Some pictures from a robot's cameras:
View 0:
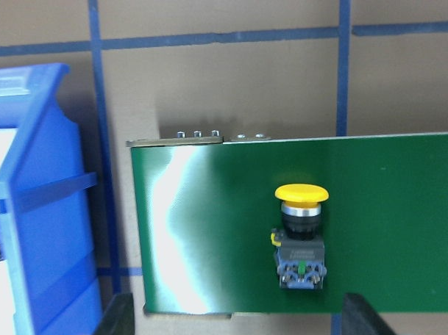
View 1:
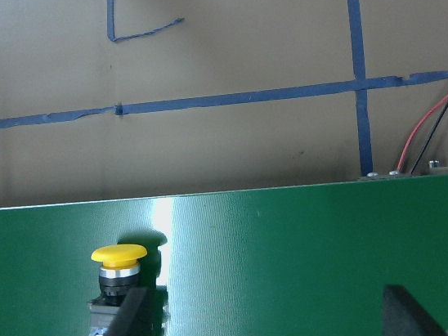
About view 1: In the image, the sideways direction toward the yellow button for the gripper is left.
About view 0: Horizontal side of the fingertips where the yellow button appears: right
